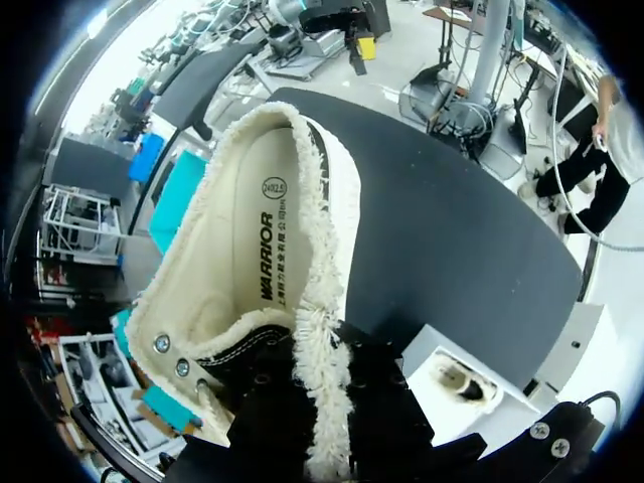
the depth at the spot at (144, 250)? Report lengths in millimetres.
The spot at (144, 250) sits about 1186 millimetres away.

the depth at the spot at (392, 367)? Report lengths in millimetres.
The spot at (392, 367) sits about 73 millimetres away.

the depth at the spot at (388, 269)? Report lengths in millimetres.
The spot at (388, 269) sits about 437 millimetres away.

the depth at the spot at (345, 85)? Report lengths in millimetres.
The spot at (345, 85) sits about 1369 millimetres away.

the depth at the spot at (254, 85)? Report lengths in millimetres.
The spot at (254, 85) sits about 1685 millimetres away.

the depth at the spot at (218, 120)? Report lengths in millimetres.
The spot at (218, 120) sits about 1754 millimetres away.

